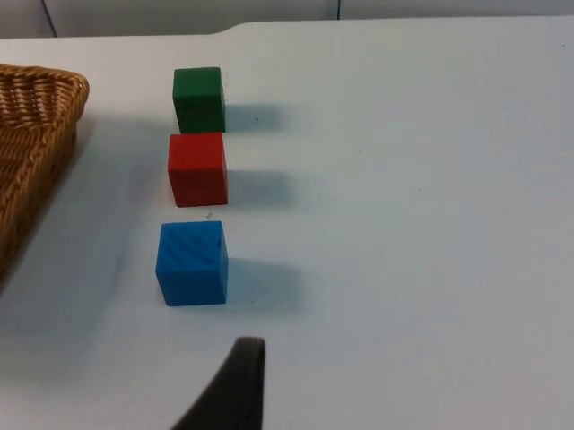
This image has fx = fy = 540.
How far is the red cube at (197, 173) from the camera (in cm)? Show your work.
Physical span ≈ 6.8 cm
Opposite edges: (195, 133), (199, 205)
Span in pixels = sqrt((199 - 195)^2 + (205 - 133)^2) = 72 px
Distance = focal length * physical span / span in pixels = 540 * 6.8 / 72 = 51.0 cm
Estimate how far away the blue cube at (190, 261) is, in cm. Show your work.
Physical span ≈ 6.7 cm
Opposite edges: (189, 222), (193, 304)
Span in pixels = sqrt((193 - 189)^2 + (304 - 222)^2) = 82 px
Distance = focal length * physical span / span in pixels = 540 * 6.7 / 82 = 44.1 cm
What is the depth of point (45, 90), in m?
0.574
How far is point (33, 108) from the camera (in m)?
0.586
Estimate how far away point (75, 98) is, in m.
0.544
